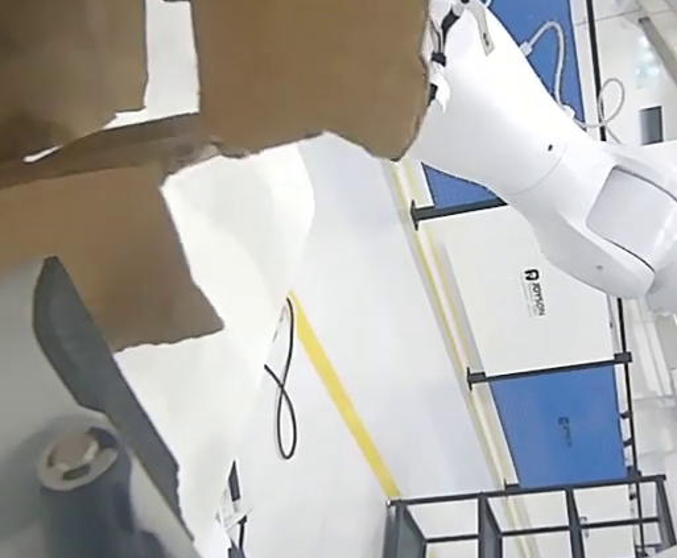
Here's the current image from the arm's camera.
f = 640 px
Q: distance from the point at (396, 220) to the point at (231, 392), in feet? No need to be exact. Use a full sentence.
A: The point at (231, 392) lies at a distance from the point at (396, 220) of about 9 ft.
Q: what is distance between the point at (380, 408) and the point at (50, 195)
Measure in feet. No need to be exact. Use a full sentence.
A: The distance separating the point at (380, 408) and the point at (50, 195) is roughly 8 ft.
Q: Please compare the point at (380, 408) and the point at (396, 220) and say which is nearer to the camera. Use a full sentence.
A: For the point at (380, 408) versus the point at (396, 220), closer to the camera is the point at (380, 408).
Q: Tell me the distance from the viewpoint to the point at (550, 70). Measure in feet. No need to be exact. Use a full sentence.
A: From where the picture was taken, the point at (550, 70) is about 10 ft away.
